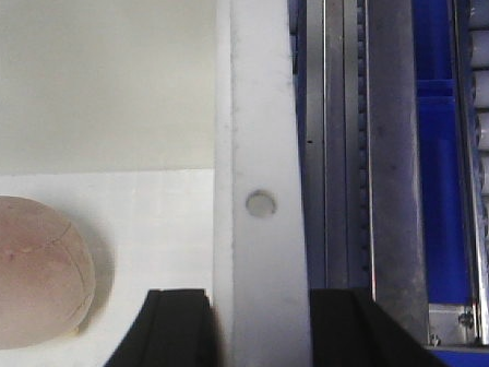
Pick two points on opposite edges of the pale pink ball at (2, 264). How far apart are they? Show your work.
True size ~ 7.7 cm
Edge pixels: (2, 197), (2, 347)
Apparent size = 347 - 197 = 150 px
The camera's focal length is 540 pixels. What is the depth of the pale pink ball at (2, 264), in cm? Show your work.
Distance from the camera = focal length * true size / apparent size = 540 * 7.7 / 150 = 27.7 cm
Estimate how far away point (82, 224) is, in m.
0.343
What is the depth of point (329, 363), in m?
0.088
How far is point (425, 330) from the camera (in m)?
0.348
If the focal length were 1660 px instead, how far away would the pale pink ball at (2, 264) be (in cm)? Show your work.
Distance from the camera = focal length * true size / apparent size = 1660 * 7.7 / 150 = 85.2 cm
